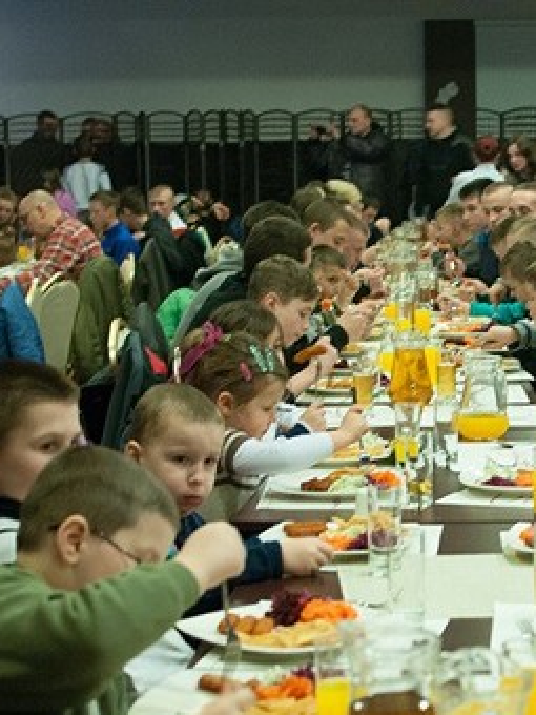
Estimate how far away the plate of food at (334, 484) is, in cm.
383.0
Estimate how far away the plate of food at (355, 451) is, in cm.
421.9
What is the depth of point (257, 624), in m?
2.639
